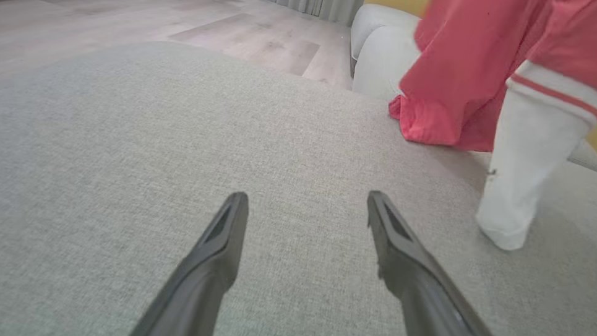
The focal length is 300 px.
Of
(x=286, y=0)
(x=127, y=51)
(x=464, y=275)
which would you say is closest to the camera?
(x=464, y=275)

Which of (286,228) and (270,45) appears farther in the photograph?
(270,45)

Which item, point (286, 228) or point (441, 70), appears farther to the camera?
point (441, 70)

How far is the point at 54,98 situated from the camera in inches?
10.08

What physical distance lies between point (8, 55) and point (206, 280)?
145.0 centimetres

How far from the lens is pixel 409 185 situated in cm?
25.4

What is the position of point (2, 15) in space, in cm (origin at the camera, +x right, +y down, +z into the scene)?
(-130.0, -67.3, 130.8)

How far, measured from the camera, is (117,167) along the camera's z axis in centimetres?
20.2

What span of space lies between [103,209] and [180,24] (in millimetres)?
1968

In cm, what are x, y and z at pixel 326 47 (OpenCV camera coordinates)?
(21.6, -91.4, 231.7)

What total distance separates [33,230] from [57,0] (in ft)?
6.968

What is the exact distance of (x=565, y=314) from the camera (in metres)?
0.184

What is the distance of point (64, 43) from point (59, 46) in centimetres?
5.2

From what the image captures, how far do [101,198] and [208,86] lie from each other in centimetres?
18.1

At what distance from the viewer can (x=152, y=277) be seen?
0.503ft

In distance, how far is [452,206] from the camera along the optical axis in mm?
244

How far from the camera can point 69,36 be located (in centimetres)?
129.7

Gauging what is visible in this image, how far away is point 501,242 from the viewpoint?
21.3 centimetres

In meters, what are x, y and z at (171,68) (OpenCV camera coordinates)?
(-0.145, -0.113, 0.352)

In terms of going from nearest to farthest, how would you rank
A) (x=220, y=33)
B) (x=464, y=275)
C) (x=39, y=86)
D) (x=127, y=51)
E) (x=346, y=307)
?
(x=346, y=307)
(x=464, y=275)
(x=39, y=86)
(x=127, y=51)
(x=220, y=33)

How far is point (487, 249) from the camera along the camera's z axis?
21.3cm

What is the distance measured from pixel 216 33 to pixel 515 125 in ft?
6.411

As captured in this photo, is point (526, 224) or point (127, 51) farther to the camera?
point (127, 51)
